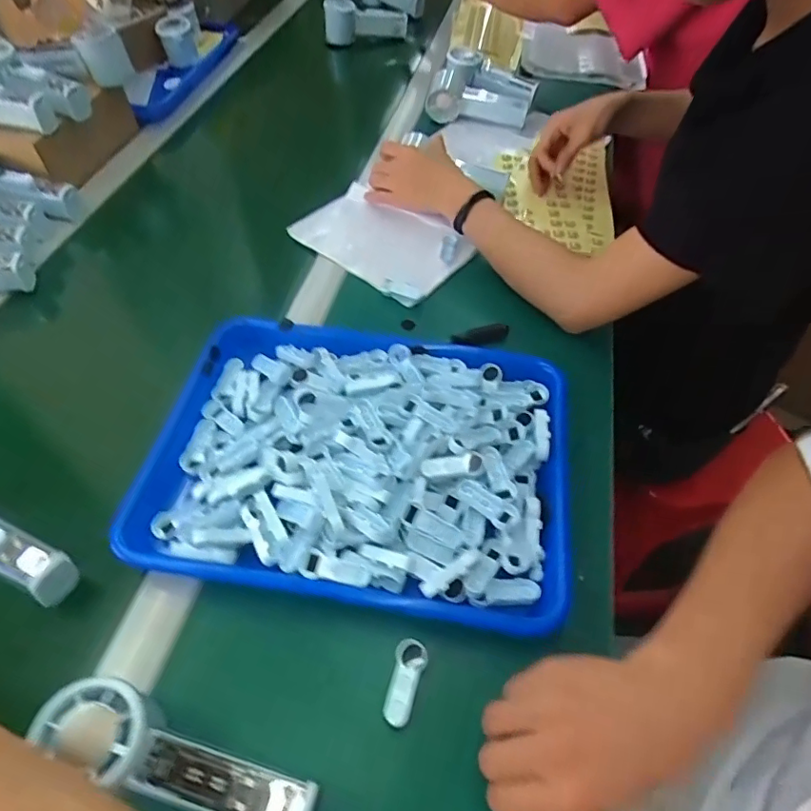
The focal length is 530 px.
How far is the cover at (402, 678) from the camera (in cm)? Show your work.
Edge pixels: (415, 639), (395, 729)
Physical size ~ 6.2 cm
Size in the image = sqrt((415 - 395)**2 + (729 - 639)**2) = 92 px
Depth = focal length * physical size / size in the image = 530 * 6.2 / 92 = 35.7 cm
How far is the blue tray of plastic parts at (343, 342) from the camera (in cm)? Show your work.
Edge pixels: (115, 511), (571, 592)
Physical size ~ 38.8 cm
Size in the image = sqrt((571 - 115)**2 + (592 - 511)**2) = 463 px
Depth = focal length * physical size / size in the image = 530 * 38.8 / 463 = 44.4 cm
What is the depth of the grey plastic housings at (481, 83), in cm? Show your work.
Edge pixels: (433, 78), (527, 116)
Physical size ~ 14.9 cm
Size in the image = sqrt((527 - 433)**2 + (116 - 78)**2) = 101 px
Depth = focal length * physical size / size in the image = 530 * 14.9 / 101 = 78.2 cm
